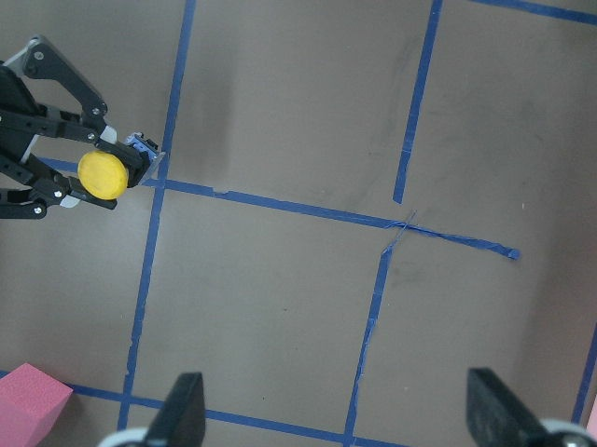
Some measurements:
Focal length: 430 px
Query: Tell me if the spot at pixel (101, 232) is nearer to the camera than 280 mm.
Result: no
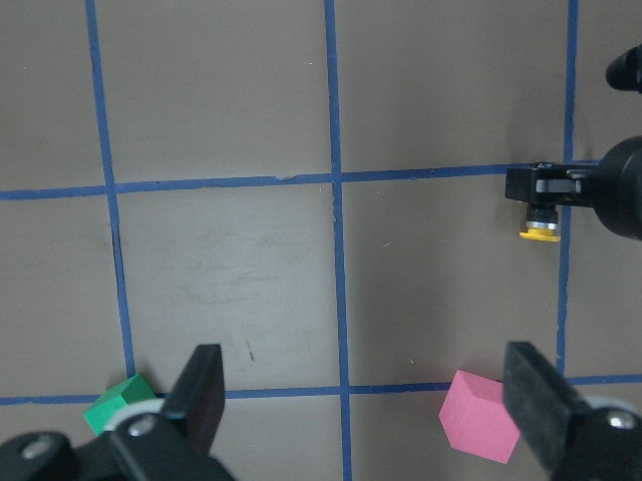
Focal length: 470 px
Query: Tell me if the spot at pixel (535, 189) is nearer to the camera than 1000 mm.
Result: yes
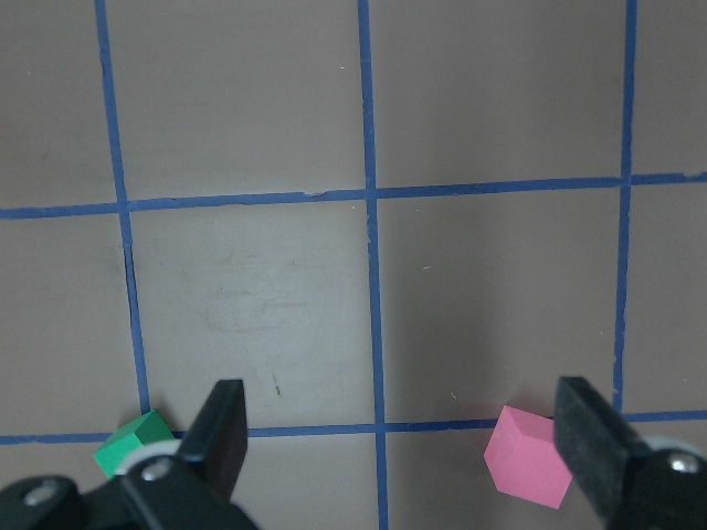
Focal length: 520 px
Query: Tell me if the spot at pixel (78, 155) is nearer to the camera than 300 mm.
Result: no
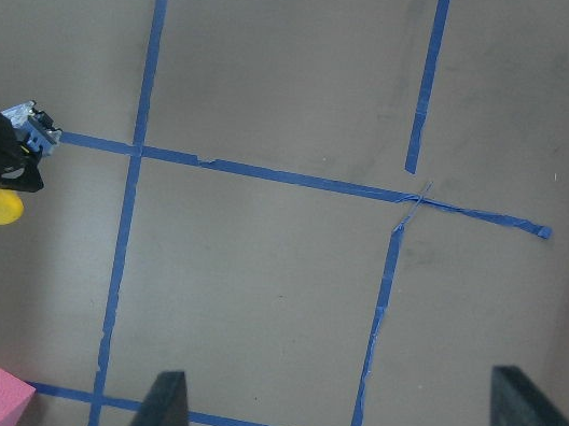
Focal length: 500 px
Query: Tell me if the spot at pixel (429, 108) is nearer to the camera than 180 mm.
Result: no
